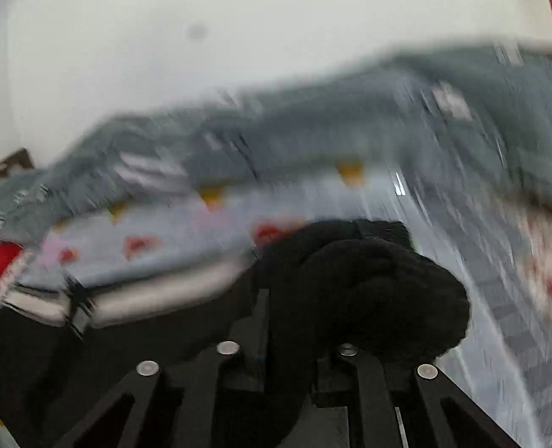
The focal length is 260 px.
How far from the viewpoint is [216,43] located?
0.591m

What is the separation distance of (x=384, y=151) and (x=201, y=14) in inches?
25.16

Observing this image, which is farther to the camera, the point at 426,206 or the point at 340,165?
the point at 340,165

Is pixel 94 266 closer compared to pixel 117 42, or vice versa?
pixel 94 266

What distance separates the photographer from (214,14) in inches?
21.33

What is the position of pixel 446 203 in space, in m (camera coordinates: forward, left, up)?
(0.326, -0.250, 0.033)

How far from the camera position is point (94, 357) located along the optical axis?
0.211 m

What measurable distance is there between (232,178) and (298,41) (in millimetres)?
451

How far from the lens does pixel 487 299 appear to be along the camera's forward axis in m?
0.172

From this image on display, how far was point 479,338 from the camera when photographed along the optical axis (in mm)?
146

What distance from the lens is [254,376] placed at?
67 millimetres

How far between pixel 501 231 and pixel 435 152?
0.172 meters

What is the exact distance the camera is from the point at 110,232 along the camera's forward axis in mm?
470

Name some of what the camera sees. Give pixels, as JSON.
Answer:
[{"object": "black pants", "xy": [369, 282]}]

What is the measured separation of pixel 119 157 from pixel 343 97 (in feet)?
1.524

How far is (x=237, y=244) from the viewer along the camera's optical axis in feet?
1.196

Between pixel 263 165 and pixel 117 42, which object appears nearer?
pixel 263 165

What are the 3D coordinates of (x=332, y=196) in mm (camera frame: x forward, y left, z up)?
(400, -88, 42)
